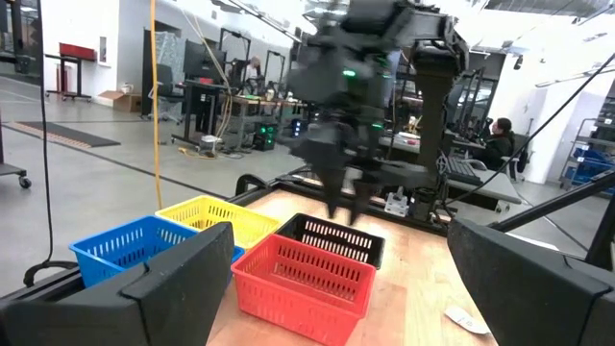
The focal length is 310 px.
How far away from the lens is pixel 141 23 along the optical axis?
190.68 inches

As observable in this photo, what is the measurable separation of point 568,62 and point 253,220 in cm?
526.0

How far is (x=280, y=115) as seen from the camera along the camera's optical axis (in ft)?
14.995

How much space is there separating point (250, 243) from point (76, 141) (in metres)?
3.773

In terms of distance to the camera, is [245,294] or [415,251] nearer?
[245,294]

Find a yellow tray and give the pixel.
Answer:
(216, 216)

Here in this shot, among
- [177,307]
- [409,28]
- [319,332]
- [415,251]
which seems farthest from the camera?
[415,251]

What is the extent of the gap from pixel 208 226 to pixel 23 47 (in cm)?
331.4

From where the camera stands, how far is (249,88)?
4.371 m

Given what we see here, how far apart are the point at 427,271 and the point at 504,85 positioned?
473.4 cm

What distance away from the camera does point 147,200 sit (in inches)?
94.82

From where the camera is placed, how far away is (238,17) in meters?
4.497

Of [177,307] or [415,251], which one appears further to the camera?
[415,251]

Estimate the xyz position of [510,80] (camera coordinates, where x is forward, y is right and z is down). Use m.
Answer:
(4.268, 2.780, -1.326)

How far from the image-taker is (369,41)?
0.327 m

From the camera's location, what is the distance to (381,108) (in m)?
0.369

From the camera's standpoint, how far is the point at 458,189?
3.430 ft

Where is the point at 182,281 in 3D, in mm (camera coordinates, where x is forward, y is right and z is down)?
(73, -30, 25)
